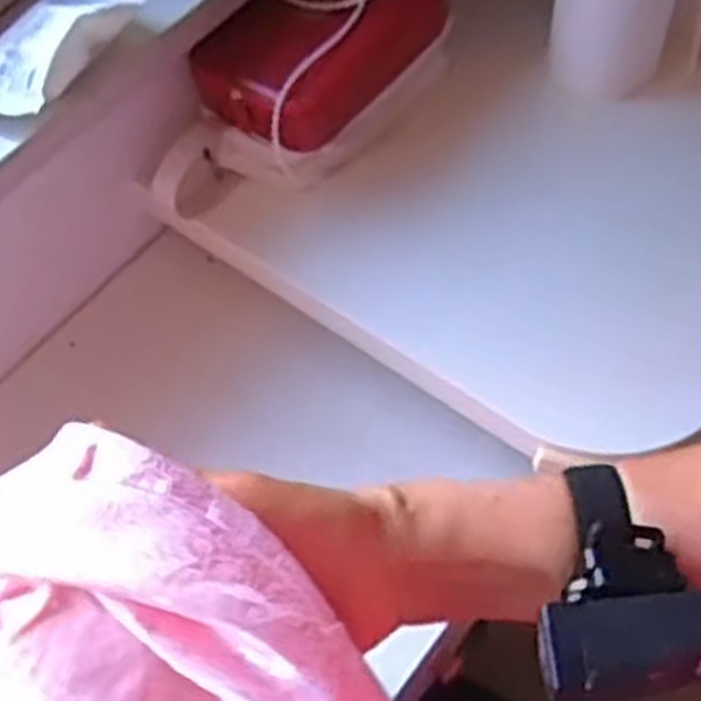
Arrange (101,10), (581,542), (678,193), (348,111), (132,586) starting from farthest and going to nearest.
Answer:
(678,193), (348,111), (101,10), (581,542), (132,586)

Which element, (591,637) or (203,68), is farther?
(203,68)

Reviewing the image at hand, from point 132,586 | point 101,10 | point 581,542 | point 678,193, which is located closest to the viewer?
point 132,586

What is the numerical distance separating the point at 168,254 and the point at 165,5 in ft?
0.65

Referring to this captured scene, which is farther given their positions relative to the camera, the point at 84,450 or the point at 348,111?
the point at 348,111

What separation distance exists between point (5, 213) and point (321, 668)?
1.787ft

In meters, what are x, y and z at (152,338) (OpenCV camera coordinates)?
(-0.160, -0.010, 0.848)

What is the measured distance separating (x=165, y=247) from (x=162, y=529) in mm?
550

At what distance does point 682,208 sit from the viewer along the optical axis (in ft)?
3.06

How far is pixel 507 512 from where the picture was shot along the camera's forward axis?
38.6cm

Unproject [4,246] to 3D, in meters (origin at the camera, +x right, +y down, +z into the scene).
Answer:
(-0.257, -0.078, 0.783)

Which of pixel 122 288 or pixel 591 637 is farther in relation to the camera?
pixel 122 288

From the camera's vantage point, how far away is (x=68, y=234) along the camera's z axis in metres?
0.82

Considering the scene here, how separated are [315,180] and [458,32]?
17.9 cm

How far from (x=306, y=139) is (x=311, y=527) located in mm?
454

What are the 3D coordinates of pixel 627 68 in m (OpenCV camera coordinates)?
(0.231, -0.236, 0.851)

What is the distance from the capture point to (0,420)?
0.81 metres

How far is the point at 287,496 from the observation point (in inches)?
14.51

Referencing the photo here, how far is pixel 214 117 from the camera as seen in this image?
811 millimetres

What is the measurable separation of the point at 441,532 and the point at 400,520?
1.6 cm

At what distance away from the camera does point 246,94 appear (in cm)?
76.3

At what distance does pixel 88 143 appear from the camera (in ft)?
2.60

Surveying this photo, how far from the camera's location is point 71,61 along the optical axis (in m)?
0.68
